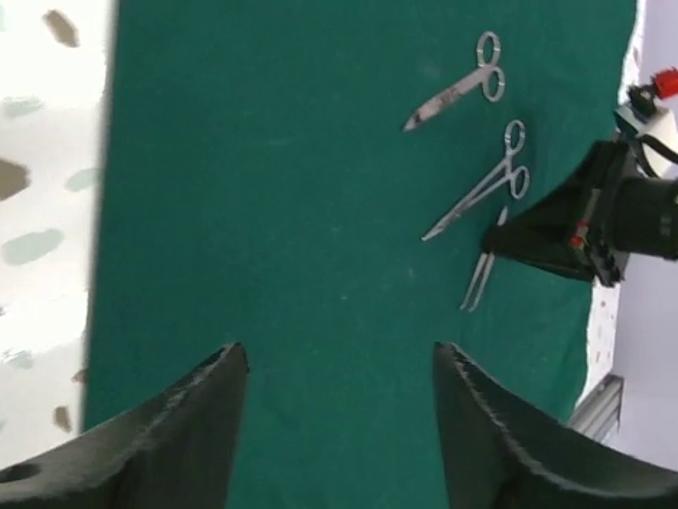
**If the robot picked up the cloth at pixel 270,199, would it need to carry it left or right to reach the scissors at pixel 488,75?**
right

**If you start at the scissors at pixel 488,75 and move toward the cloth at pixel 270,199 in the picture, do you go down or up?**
down

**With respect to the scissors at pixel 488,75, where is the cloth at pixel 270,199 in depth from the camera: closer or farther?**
closer

